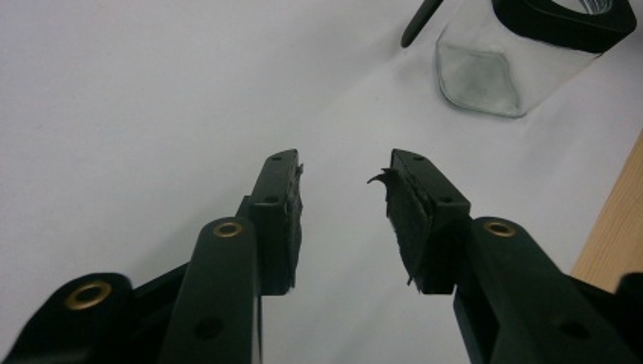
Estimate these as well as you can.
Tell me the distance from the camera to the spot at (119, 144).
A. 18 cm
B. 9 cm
A.
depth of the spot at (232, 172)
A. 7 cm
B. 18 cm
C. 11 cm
B.
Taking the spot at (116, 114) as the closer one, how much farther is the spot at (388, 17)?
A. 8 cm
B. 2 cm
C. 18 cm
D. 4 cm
A.
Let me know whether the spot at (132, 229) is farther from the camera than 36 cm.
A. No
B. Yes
A.
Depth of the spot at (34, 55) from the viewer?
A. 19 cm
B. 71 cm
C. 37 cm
A.
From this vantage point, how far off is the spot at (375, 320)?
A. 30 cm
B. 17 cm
B.
